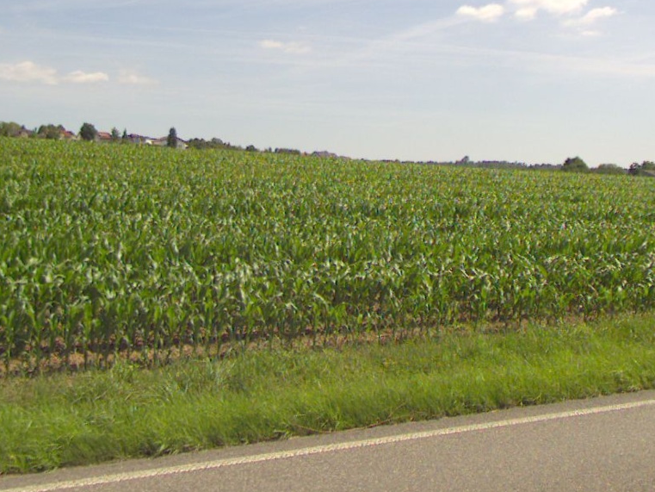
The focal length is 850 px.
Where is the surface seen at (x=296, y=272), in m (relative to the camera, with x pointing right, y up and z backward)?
(-0.44, -0.34, -11.36)

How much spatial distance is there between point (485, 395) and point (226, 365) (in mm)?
2641

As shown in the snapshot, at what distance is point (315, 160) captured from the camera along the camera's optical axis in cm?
4044

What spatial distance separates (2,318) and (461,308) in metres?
11.6

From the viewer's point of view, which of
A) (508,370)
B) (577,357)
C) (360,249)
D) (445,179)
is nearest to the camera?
(508,370)

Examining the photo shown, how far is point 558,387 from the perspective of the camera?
7981 millimetres

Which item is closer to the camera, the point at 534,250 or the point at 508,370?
the point at 508,370

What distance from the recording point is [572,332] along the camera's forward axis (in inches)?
463

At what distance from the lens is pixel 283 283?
1102cm

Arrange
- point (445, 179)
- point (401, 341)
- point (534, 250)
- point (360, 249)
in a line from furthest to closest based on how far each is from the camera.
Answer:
point (445, 179) > point (534, 250) > point (360, 249) > point (401, 341)

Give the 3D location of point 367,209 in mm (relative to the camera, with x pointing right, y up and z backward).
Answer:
(986, 890, -21622)

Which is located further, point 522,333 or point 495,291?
point 495,291

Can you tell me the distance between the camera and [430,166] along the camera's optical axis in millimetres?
45207

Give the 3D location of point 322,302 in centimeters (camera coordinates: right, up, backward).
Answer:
(-9, -70, -1129)

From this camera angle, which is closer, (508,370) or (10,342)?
(10,342)

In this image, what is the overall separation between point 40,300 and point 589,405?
5.95m

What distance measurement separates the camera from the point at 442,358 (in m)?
9.86

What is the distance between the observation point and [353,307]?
39.2ft

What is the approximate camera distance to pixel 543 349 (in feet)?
34.7

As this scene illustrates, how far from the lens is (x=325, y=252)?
1334 centimetres

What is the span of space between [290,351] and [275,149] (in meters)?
39.2

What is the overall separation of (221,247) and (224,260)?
77cm

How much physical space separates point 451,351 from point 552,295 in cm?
366
